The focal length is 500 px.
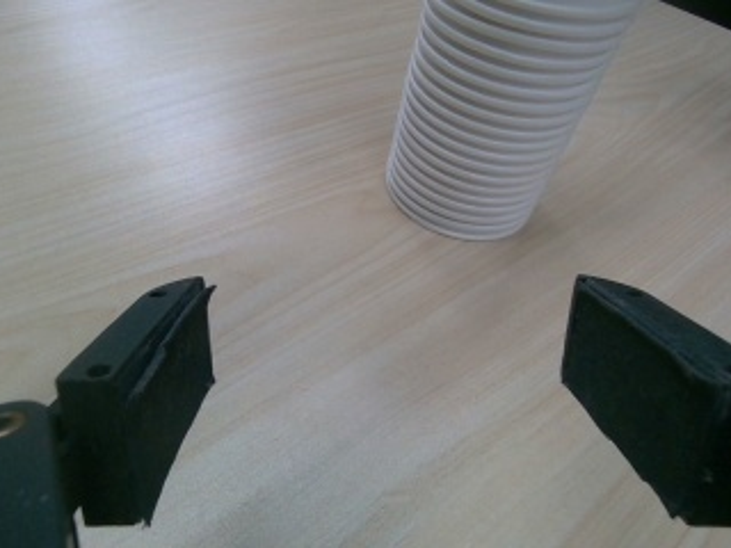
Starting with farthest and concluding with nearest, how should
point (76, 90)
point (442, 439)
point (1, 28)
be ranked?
point (1, 28) > point (76, 90) > point (442, 439)

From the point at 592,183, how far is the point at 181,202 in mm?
212

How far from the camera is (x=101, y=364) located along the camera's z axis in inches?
2.58

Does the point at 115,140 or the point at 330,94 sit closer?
the point at 115,140

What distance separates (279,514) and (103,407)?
9.3 cm

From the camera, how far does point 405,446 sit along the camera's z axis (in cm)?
15.9

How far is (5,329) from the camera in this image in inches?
6.36

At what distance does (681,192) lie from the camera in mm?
281

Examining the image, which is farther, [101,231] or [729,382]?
[101,231]

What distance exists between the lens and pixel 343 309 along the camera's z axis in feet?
0.63

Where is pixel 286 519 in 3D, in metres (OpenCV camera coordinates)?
(-0.023, 0.070, 0.139)

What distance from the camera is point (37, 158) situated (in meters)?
0.22

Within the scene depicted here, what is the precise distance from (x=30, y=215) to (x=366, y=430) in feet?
0.53

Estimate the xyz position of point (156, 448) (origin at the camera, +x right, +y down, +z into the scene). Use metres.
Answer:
(-0.031, 0.026, 0.072)

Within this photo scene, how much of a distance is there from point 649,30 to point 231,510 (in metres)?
0.50

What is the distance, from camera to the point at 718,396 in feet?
0.21

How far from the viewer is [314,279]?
0.651 feet
